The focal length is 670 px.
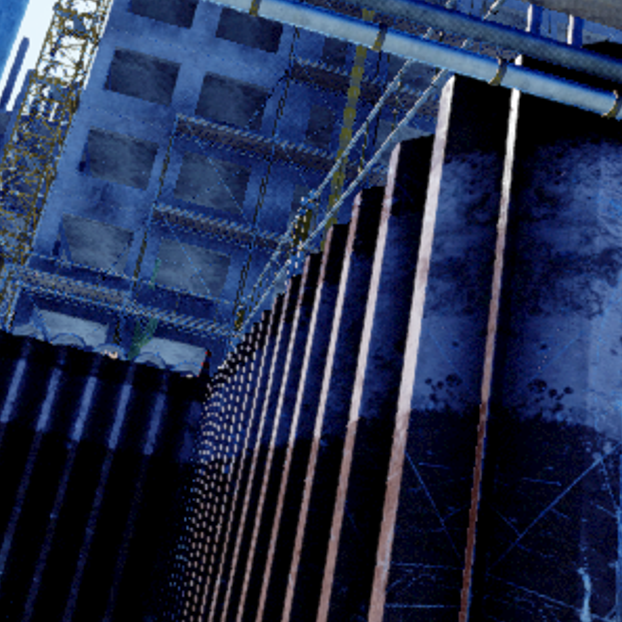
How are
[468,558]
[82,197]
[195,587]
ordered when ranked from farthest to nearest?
[82,197], [195,587], [468,558]

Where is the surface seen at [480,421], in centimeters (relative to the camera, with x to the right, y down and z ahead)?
(46, 31, 197)

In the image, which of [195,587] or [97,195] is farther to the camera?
[97,195]

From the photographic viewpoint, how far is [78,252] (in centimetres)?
3138

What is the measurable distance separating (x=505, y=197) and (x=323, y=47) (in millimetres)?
33218

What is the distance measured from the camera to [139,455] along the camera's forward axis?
360 inches

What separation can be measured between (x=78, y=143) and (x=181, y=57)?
6.06 m

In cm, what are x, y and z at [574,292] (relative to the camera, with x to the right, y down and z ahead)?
(73, -6, 199)

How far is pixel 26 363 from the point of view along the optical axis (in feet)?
29.5

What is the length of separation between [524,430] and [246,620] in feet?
7.92

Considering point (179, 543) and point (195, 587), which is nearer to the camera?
point (195, 587)

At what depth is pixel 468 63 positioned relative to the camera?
1.89 metres

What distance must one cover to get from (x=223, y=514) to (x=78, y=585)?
4488 millimetres

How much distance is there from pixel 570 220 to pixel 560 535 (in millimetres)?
883

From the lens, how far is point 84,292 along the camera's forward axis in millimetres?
23281

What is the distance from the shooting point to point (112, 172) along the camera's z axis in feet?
104

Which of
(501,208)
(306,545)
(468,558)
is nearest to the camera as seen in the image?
(468,558)

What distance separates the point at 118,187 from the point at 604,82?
26.0 meters

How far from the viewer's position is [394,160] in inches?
116

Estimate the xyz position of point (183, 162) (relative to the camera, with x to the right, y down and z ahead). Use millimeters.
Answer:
(-5883, -6704, 29443)

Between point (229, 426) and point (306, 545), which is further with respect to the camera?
point (229, 426)

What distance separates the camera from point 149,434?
362 inches

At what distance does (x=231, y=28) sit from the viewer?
3240 cm
